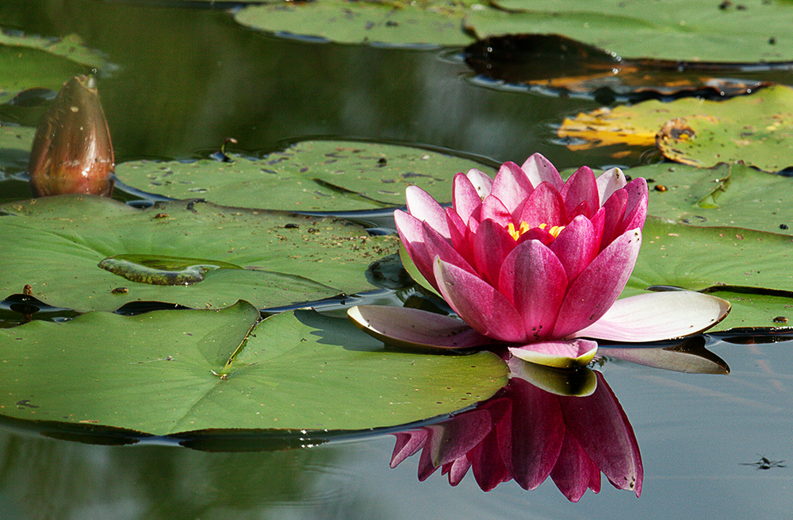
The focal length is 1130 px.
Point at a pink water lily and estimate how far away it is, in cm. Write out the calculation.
Position in the image: (535, 265)
Endpoints: (351, 310), (729, 306)
Size in pixels = sqrt((729 - 351)^2 + (310 - 306)^2) = 378 px
Actual size ≈ 13.5 cm
Depth = focal length * actual size / size in pixels = 1130 * 13.5 / 378 = 40.4 cm
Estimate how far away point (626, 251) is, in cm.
38.8
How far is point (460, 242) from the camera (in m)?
0.406
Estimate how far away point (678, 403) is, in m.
0.391
